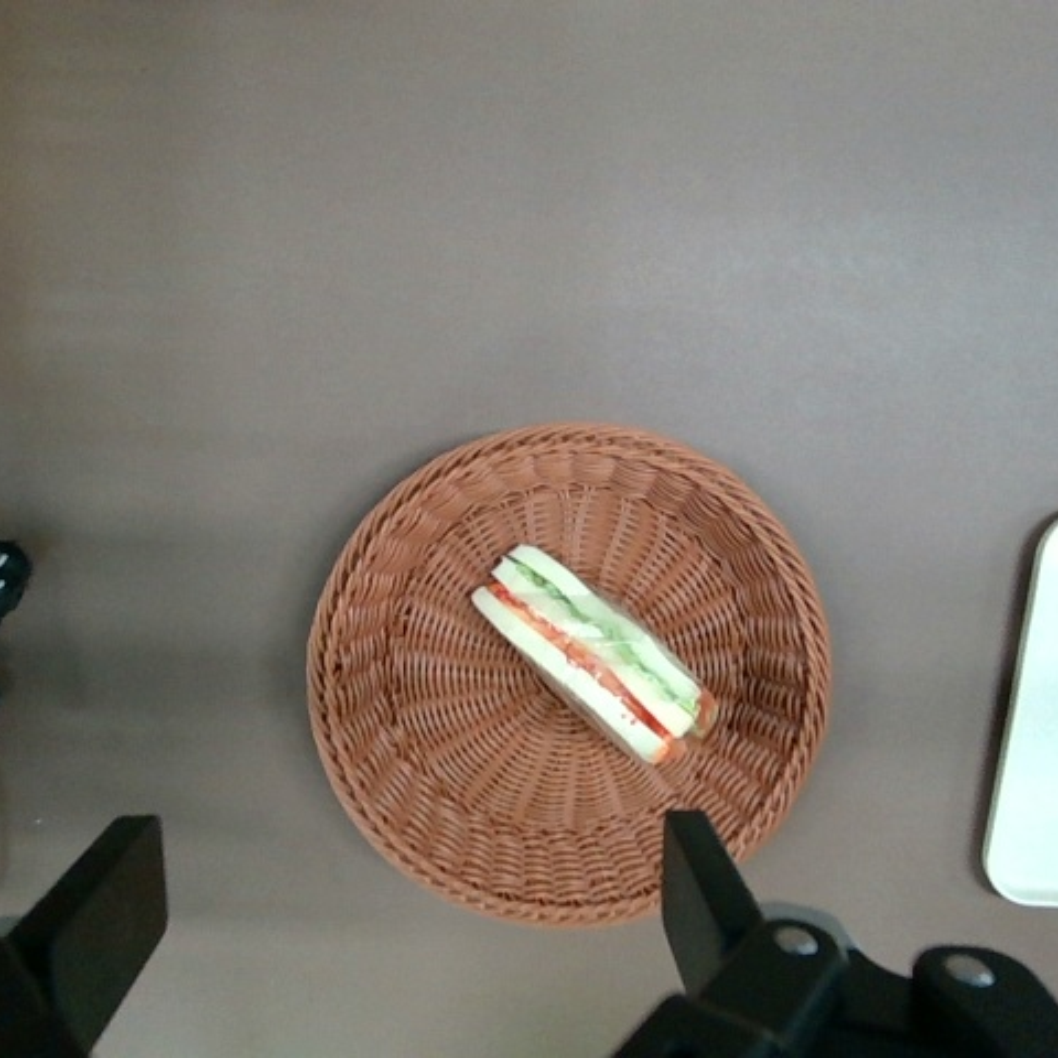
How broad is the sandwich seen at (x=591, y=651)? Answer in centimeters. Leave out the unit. 5.5
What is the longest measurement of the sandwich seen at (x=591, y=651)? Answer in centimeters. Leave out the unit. 13.8
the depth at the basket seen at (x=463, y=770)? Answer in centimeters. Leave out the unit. 52.9
